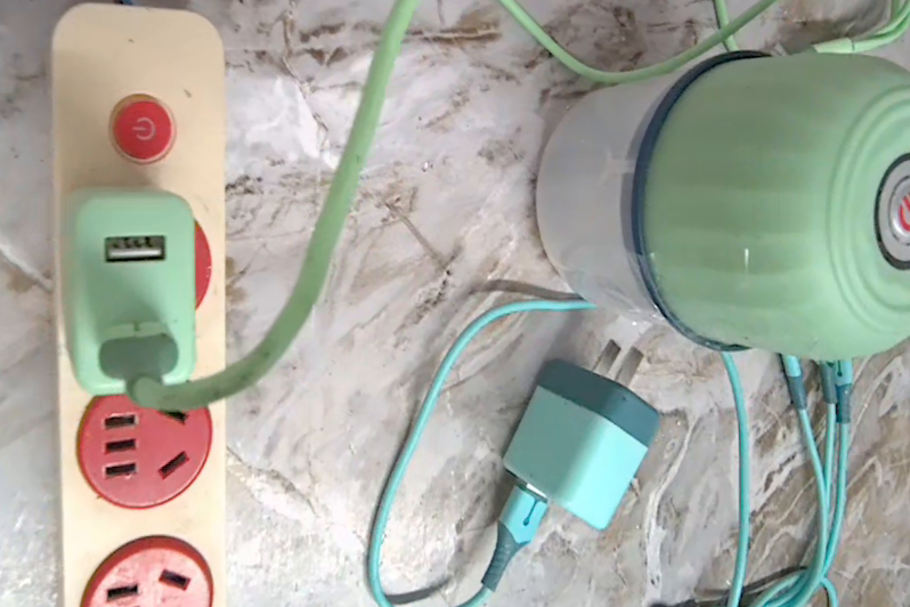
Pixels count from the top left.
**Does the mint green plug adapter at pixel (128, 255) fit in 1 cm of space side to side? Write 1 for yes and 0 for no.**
0

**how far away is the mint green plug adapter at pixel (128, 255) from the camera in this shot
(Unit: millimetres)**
It's about 166 mm away.

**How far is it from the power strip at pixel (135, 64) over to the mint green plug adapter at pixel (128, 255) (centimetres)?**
approx 6.3 cm

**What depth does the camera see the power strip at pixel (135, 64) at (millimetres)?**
The power strip at pixel (135, 64) sits about 208 mm away.

